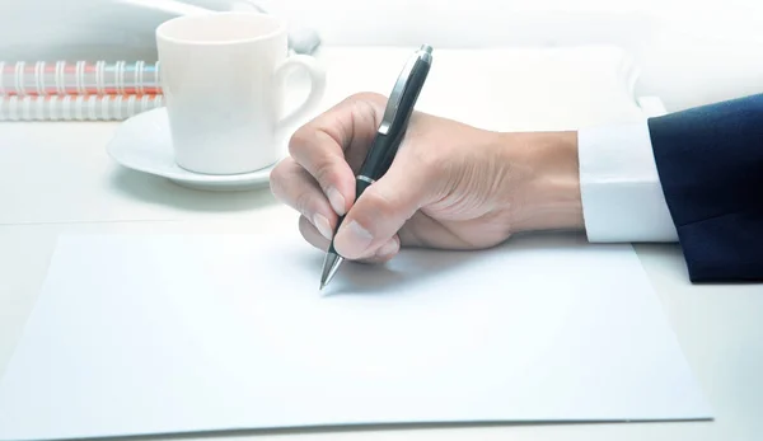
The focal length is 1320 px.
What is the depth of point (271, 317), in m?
0.64
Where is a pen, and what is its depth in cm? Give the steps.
Location: (387, 139)
Opposite edges: (321, 289), (427, 47)
Apparent size = sqrt((427 - 321)**2 + (289 - 47)**2) = 264 px
Real size ~ 13.8 cm
Distance = focal length * real size / apparent size = 1320 * 13.8 / 264 = 69.0 cm
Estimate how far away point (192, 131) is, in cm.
75.7
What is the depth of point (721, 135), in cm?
69.9
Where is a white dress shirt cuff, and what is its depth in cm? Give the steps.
Location: (622, 186)
Opposite edges: (604, 126), (639, 240)
Apparent size = sqrt((639 - 604)**2 + (240 - 126)**2) = 119 px
Real size ~ 6.6 cm
Distance = focal length * real size / apparent size = 1320 * 6.6 / 119 = 73.2 cm
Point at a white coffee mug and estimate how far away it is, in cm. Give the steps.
Location: (229, 89)
Opposite edges: (224, 13), (235, 173)
Apparent size = sqrt((235 - 224)**2 + (173 - 13)**2) = 160 px
Real size ~ 9.2 cm
Distance = focal length * real size / apparent size = 1320 * 9.2 / 160 = 75.9 cm
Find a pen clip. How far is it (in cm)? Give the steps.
Location: (402, 88)
Opposite edges: (379, 132), (425, 45)
Apparent size = sqrt((425 - 379)**2 + (132 - 45)**2) = 98 px
Real size ~ 5.2 cm
Distance = focal length * real size / apparent size = 1320 * 5.2 / 98 = 70.0 cm
